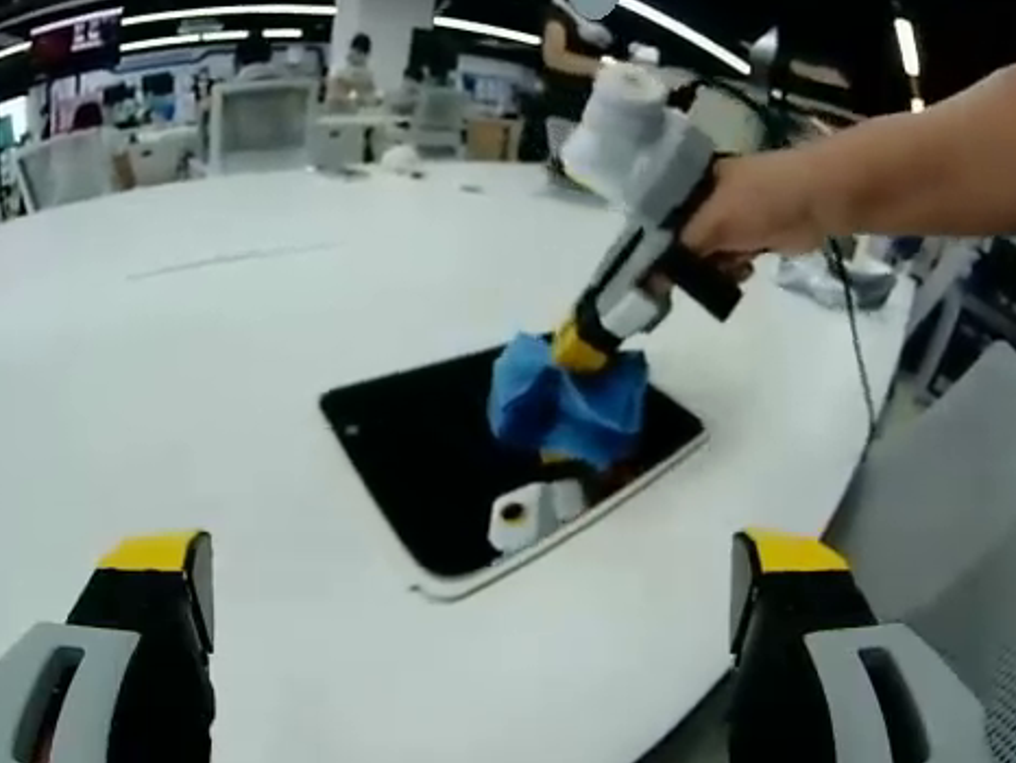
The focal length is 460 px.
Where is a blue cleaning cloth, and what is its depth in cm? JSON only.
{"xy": [543, 408], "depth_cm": 28.7}
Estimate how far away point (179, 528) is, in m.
0.19
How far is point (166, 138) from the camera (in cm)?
211.0
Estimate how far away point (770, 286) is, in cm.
62.3
